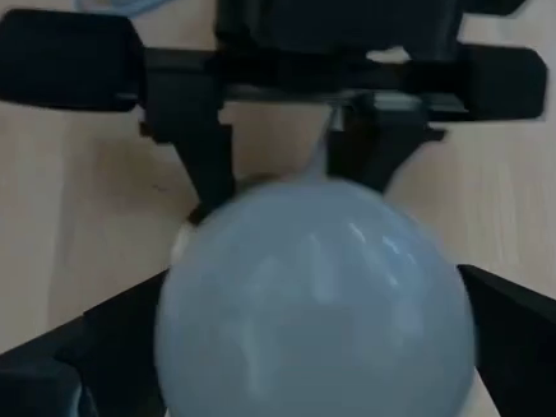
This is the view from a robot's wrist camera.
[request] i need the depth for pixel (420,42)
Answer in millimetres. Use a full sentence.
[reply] The depth of pixel (420,42) is 88mm.
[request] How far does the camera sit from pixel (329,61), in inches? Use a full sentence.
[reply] The depth of pixel (329,61) is 5.8in.
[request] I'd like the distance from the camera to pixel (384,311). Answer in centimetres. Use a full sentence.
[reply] The z-distance from the camera to pixel (384,311) is 7.7cm.
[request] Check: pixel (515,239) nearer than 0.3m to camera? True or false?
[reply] True.
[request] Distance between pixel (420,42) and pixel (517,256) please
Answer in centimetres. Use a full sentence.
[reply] Taking depth into account, pixel (420,42) and pixel (517,256) are 20.4cm apart.
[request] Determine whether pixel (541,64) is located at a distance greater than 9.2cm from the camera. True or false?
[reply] True.
